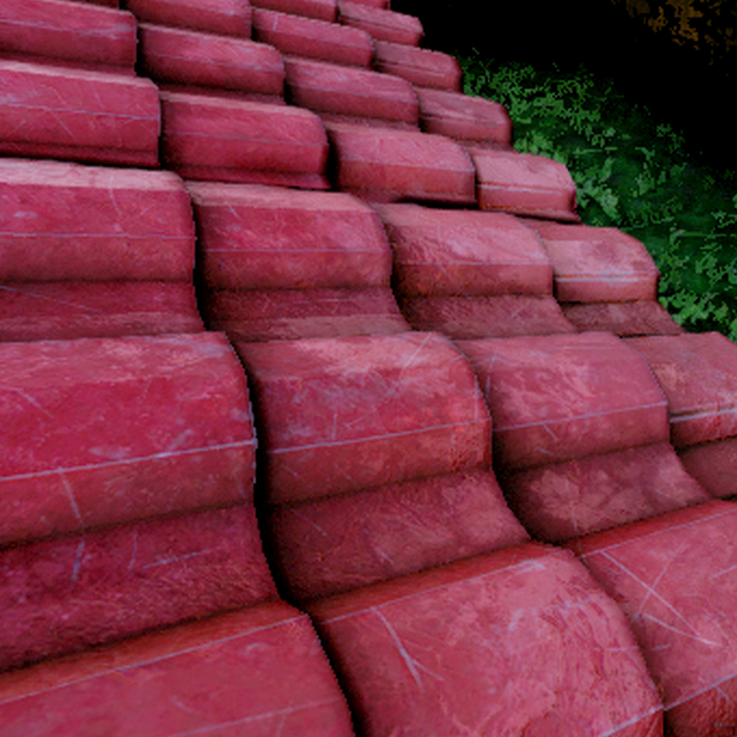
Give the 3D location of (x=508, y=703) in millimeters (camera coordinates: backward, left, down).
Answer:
(-1004, -196, 443)

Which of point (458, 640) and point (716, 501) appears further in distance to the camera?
point (716, 501)

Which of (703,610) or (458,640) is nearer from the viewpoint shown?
(458,640)

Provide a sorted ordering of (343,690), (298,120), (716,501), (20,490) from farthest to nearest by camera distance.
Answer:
(298,120) → (716,501) → (20,490) → (343,690)

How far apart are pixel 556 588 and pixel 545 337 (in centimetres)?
73

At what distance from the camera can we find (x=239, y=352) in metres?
1.35

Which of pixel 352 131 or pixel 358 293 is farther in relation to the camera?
pixel 352 131

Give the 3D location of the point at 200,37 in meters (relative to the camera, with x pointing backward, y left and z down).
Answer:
(-2.29, 0.57, -1.13)

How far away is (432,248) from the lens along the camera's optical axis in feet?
6.07

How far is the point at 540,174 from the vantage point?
2.51 m

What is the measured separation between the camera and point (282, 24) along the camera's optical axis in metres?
2.76

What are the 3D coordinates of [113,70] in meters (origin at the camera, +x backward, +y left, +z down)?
(-2.09, 0.77, -0.92)

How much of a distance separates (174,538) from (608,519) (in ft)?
2.79

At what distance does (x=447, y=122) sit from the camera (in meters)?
2.71

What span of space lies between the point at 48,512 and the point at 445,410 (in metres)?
0.68

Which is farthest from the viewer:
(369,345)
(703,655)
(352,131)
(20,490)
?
(352,131)

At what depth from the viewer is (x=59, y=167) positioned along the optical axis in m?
1.55

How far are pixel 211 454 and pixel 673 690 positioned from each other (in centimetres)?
81

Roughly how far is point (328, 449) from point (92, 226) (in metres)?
0.67

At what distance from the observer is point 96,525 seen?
1086mm

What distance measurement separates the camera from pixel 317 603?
1112 millimetres

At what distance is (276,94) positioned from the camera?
2346 mm

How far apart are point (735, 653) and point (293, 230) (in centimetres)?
123
